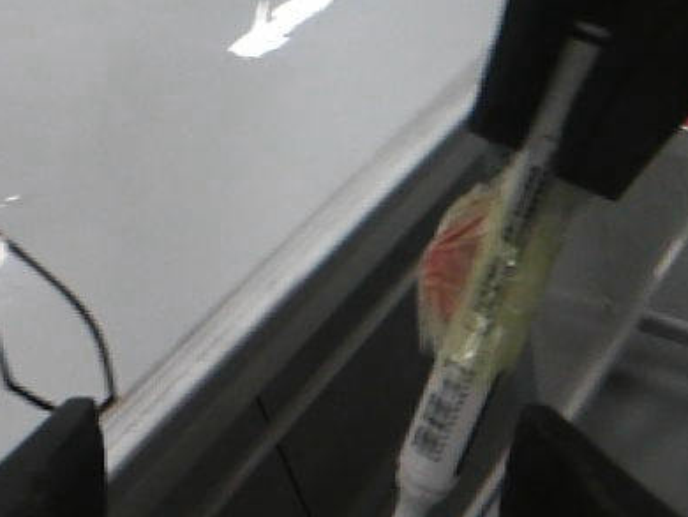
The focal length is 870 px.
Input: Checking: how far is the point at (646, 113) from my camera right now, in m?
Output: 0.166 metres
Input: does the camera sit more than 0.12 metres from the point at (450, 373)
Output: yes
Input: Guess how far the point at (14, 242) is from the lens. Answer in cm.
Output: 30.8 centimetres
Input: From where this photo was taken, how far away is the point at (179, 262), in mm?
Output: 341 millimetres
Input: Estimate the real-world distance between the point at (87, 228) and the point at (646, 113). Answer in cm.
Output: 22.1 centimetres
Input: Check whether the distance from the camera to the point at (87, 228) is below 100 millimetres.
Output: no
